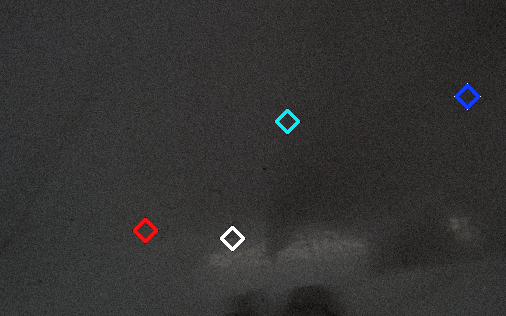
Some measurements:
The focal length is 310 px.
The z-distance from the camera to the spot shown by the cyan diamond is 9 centimeters.
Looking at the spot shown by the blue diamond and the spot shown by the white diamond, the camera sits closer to the spot shown by the blue diamond.
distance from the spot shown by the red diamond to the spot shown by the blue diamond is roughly 12 centimeters
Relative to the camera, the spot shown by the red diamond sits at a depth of 12 centimeters.
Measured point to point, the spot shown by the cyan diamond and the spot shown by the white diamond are 5 centimeters apart.
